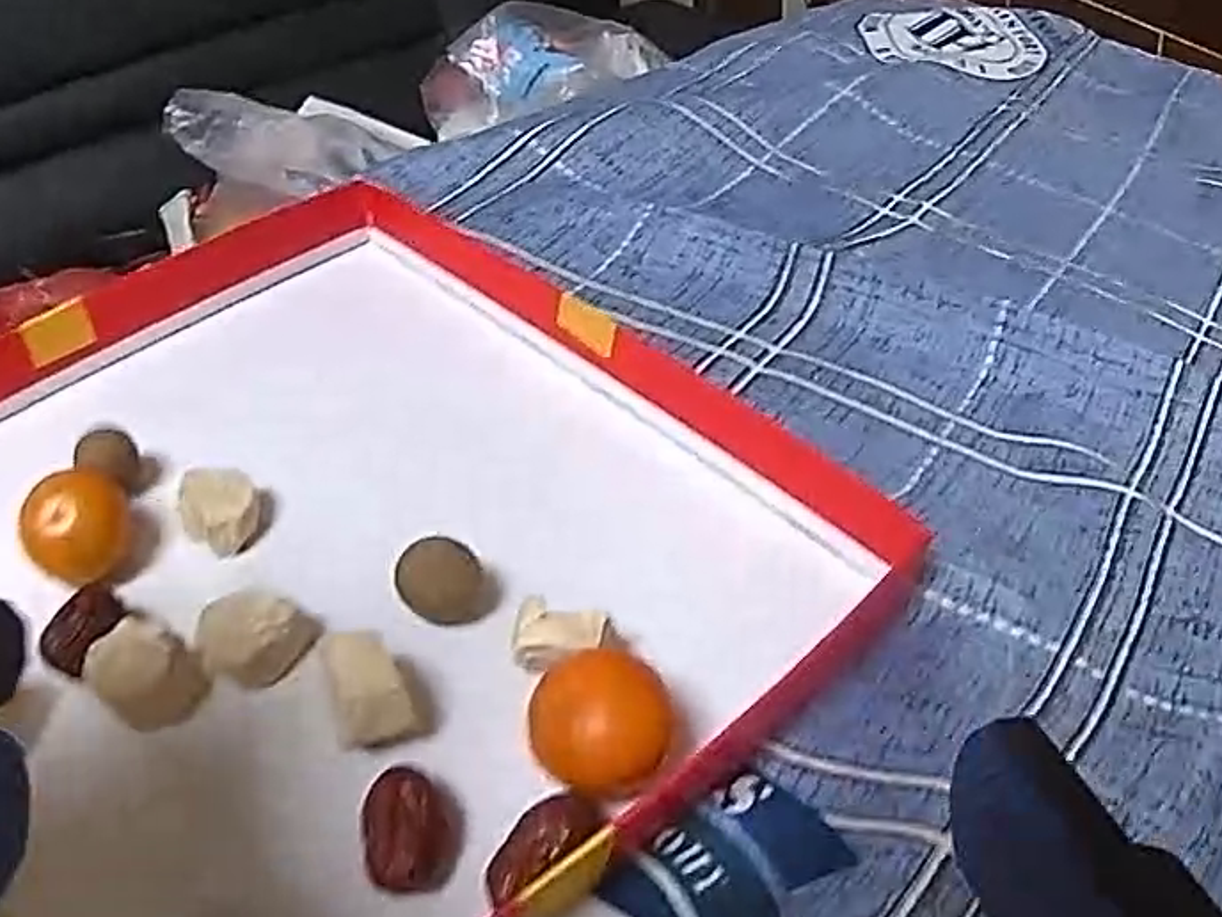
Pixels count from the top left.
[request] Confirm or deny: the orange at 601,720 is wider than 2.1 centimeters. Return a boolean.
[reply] True
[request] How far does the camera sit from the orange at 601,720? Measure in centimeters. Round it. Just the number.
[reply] 22
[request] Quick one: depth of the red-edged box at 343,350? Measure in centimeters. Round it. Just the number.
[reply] 37
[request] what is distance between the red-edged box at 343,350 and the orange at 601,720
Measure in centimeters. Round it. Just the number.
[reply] 19
